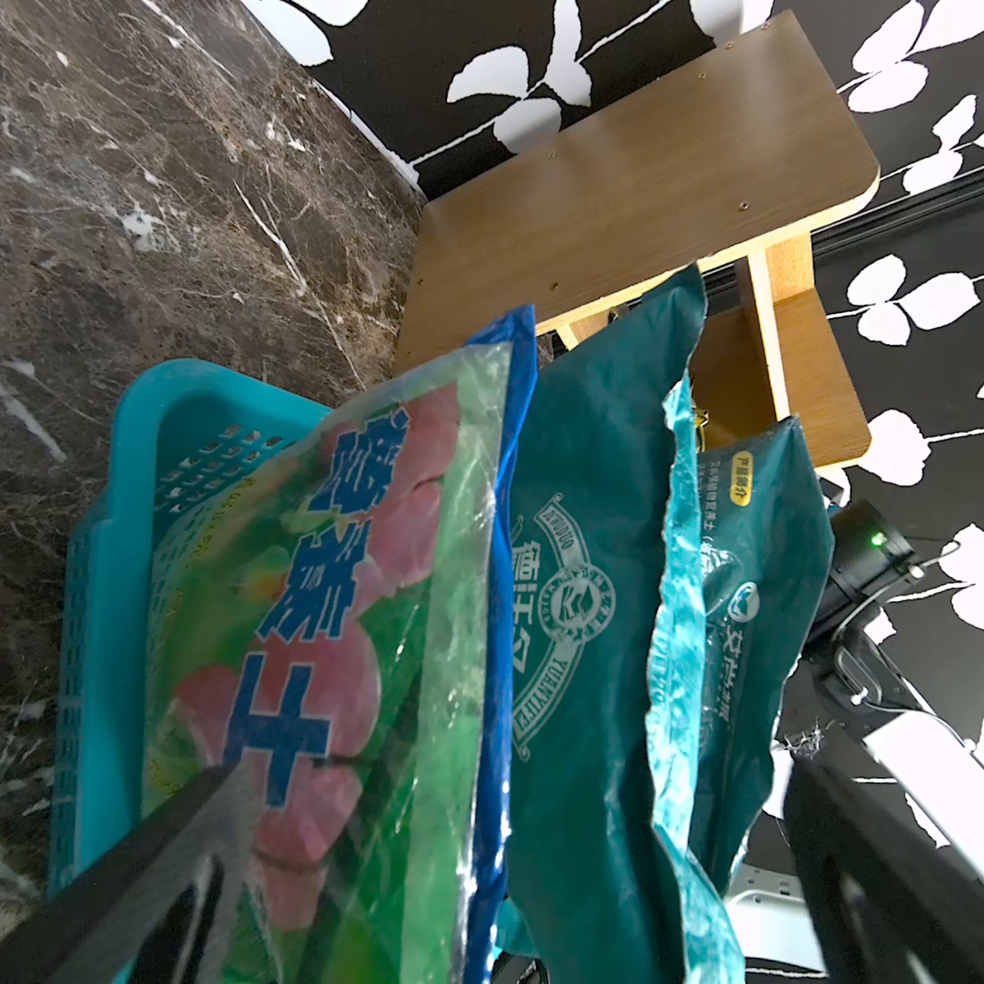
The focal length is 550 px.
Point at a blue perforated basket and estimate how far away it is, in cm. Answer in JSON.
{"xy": [201, 421], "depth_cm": 21.6}
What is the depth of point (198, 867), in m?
0.079
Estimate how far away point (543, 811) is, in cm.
14.2
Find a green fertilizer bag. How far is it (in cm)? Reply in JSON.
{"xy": [763, 510], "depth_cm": 24.6}
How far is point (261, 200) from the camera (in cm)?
40.8
